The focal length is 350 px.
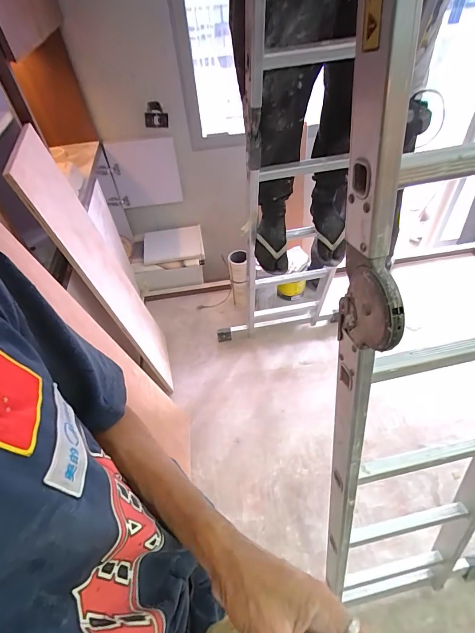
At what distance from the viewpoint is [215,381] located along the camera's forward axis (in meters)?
1.664

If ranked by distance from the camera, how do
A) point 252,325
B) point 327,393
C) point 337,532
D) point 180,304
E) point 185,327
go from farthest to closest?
point 180,304, point 185,327, point 252,325, point 327,393, point 337,532

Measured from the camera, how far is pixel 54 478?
20.3cm

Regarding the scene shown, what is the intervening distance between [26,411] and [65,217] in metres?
0.988

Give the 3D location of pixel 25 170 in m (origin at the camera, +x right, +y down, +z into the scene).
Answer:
(-0.558, -0.384, 0.916)

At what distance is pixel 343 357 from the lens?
19.58 inches

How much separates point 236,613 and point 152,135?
2.005 m

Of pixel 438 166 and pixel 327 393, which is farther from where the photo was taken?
pixel 327 393

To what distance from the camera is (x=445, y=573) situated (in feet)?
3.383

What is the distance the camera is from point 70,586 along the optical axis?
0.722 feet

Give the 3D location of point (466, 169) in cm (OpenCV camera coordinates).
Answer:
(22.5, -14.4, 34.2)

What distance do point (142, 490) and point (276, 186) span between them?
90.7 cm

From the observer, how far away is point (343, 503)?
639 millimetres

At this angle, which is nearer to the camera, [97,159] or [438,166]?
[438,166]

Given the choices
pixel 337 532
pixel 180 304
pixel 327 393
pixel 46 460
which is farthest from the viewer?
pixel 180 304

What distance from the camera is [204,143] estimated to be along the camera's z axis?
1.902 m

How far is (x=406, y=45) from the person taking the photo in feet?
0.895

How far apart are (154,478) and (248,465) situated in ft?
3.737

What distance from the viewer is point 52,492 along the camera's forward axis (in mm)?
200

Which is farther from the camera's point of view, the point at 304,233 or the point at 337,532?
the point at 304,233

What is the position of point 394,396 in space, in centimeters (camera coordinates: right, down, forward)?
(69.0, 35.2, 152.9)

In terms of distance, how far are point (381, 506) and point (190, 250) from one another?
1634 mm

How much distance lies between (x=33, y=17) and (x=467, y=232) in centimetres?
244.1
